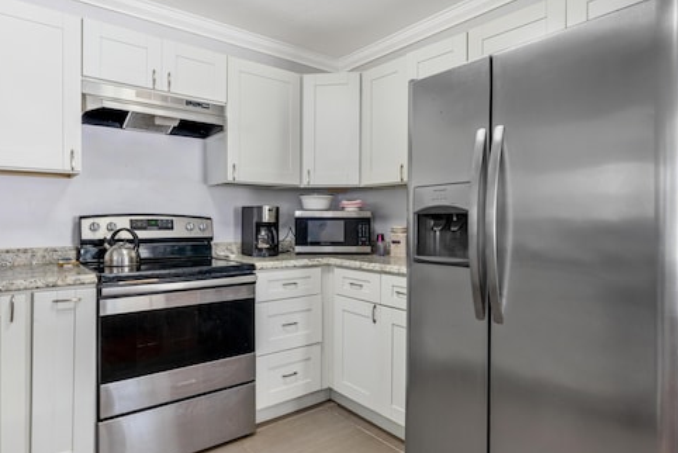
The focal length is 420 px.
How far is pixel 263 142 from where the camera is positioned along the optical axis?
2.73 m

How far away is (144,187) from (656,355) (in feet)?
8.24

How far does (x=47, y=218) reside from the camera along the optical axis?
2.16 meters

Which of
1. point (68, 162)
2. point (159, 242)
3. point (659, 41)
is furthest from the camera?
point (159, 242)

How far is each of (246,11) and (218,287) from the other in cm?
171

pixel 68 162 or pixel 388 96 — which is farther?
pixel 388 96

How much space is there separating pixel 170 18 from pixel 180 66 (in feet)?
1.53

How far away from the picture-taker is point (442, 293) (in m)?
1.75

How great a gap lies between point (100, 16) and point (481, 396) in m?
2.74

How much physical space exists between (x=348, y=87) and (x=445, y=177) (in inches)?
56.3

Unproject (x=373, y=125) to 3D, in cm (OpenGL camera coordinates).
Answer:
(22, 67, -282)

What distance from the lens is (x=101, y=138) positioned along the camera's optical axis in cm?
236

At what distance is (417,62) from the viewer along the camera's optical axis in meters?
2.55

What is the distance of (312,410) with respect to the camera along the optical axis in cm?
266

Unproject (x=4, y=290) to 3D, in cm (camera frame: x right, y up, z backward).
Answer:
(-132, -25, -156)

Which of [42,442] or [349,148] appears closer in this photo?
[42,442]

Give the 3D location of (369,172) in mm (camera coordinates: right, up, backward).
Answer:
(194, 366, -2855)

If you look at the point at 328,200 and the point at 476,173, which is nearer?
the point at 476,173

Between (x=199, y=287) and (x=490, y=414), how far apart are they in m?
1.39

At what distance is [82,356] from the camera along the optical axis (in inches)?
68.7

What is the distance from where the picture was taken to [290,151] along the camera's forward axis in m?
2.87

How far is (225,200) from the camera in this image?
2.88 meters

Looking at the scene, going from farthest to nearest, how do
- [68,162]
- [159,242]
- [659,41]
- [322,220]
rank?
[322,220], [159,242], [68,162], [659,41]
